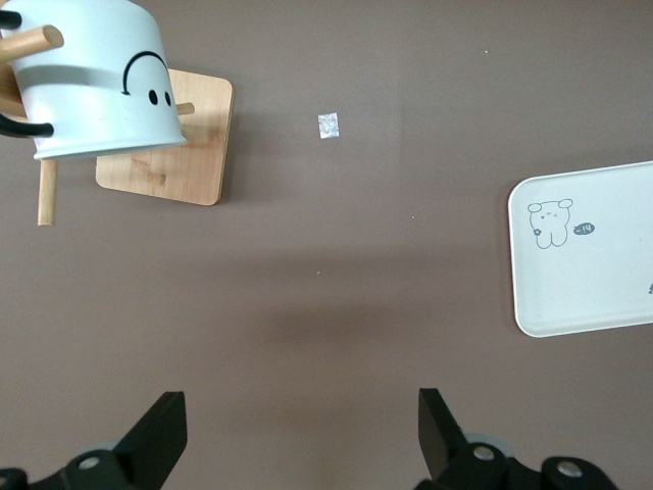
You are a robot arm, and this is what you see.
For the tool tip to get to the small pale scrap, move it 7mm right, 195mm up and 362mm forward.
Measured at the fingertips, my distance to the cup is 205mm.
